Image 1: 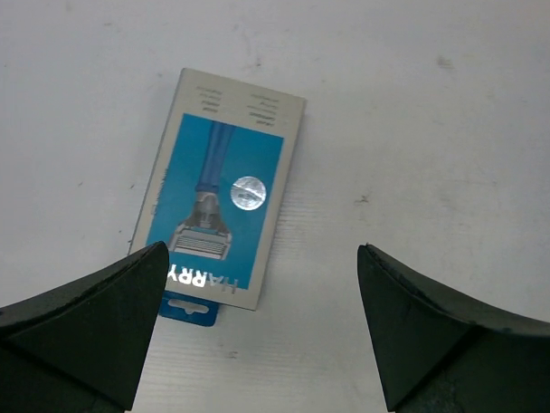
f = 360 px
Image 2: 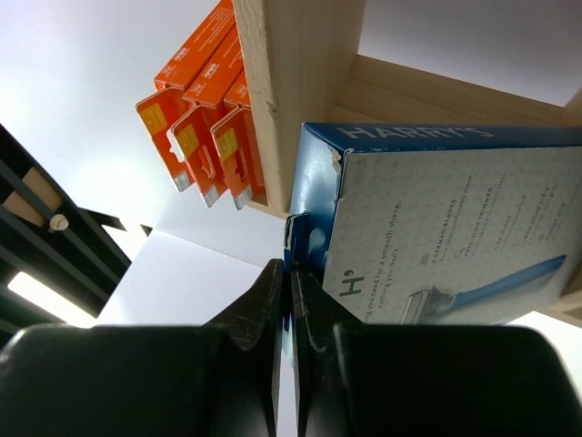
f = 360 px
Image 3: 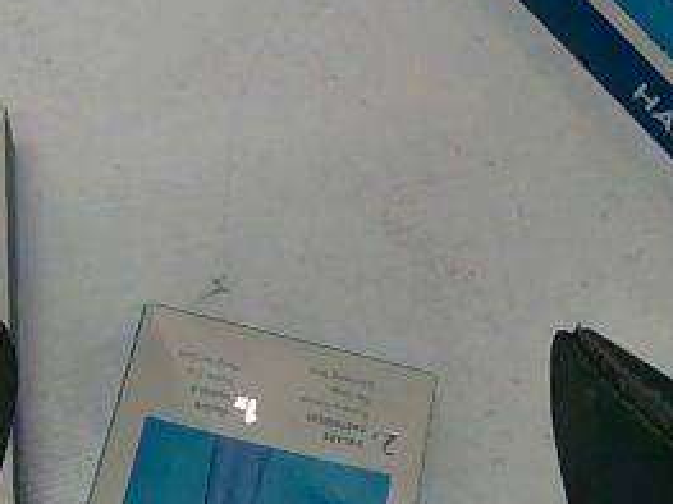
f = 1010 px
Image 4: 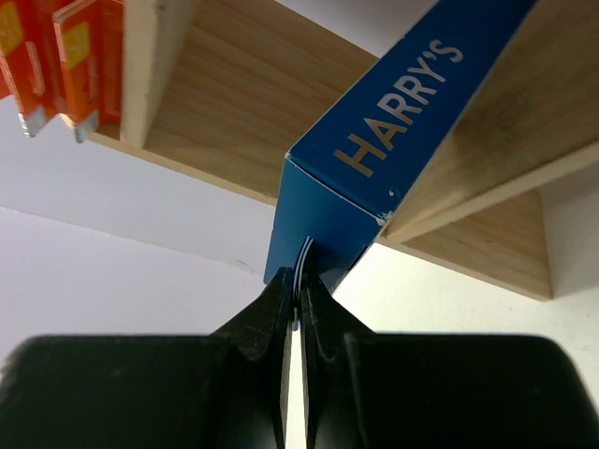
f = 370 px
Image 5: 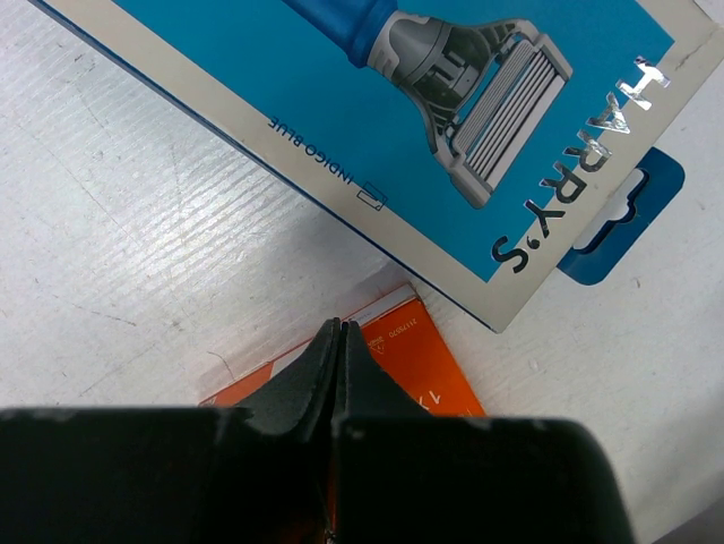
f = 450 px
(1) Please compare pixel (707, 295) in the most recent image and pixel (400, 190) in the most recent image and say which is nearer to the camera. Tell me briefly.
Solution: The closer one is pixel (400, 190) in the most recent image.
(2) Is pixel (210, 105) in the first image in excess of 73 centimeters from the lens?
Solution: No.
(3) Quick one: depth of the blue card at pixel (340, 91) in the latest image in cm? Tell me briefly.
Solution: Close to 12.5 centimeters.
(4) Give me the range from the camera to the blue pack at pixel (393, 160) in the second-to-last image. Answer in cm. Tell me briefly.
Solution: The depth is 11.4 centimeters.
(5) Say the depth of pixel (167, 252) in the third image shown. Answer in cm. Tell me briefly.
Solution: Pixel (167, 252) in the third image shown sits about 40.8 centimeters away.
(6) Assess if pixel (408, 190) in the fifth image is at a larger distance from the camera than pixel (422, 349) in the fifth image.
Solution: No.
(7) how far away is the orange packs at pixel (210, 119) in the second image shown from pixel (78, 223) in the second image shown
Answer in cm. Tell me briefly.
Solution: Close to 246.1 centimeters.
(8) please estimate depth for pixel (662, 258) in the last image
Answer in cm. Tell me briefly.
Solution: The depth is 18.2 centimeters.
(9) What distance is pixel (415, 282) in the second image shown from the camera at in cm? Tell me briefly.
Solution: It's roughly 15.6 centimeters from the lens.
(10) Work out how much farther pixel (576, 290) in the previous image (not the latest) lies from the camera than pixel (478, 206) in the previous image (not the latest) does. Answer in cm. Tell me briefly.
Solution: Pixel (576, 290) in the previous image (not the latest) is 12.0 centimeters farther back.
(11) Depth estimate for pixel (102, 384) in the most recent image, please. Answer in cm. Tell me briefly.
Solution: I'd estimate 17.4 centimeters.
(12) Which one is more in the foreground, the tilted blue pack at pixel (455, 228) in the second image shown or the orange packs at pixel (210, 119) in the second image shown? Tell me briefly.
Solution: The tilted blue pack, it seems.
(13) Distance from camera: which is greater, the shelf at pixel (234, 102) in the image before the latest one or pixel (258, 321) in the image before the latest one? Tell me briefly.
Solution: The shelf at pixel (234, 102) in the image before the latest one, by depth.
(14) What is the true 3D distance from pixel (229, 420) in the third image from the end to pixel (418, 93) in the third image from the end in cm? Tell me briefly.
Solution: ~18.4 centimeters
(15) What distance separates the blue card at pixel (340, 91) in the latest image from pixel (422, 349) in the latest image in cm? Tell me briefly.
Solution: approx 9.0 centimeters
